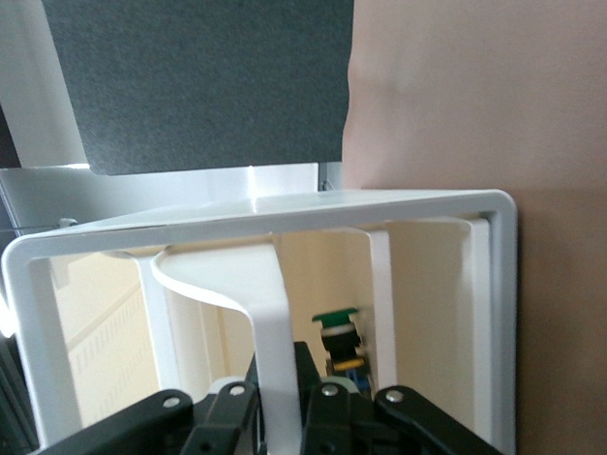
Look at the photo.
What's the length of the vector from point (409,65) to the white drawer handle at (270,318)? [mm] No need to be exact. 337mm
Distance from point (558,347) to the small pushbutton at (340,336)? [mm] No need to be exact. 144mm
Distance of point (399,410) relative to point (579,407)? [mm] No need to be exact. 163mm
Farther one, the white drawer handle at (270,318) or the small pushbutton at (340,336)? The small pushbutton
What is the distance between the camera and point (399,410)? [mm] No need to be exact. 105mm
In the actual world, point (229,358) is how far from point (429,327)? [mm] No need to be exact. 171mm
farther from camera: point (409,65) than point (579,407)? Yes
